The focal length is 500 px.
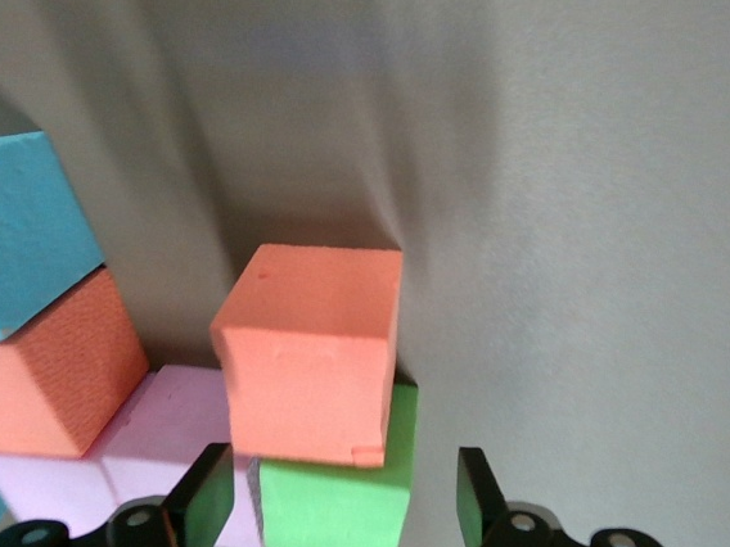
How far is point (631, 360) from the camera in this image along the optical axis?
216 millimetres

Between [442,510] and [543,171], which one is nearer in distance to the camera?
[543,171]

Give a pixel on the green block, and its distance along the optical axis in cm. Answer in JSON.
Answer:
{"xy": [342, 514], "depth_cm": 20.1}

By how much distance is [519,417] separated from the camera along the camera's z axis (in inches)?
9.49

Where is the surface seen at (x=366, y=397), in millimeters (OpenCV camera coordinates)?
(1, 41, 165)

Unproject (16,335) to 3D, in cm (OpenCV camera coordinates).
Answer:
(-13.0, 2.3, 18.6)

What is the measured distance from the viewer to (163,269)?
0.741 ft

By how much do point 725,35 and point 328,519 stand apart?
0.223m

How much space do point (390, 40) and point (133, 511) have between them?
155 millimetres

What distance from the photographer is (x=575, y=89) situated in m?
0.166

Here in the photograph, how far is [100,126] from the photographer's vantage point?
0.196 metres

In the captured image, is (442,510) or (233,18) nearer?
(233,18)

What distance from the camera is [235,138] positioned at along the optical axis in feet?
0.626

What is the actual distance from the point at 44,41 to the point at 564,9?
179 millimetres

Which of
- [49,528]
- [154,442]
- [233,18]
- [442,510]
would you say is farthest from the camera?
[442,510]

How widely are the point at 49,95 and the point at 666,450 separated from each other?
31.4 cm

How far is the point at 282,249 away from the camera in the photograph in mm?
206

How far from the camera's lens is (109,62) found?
0.183 m
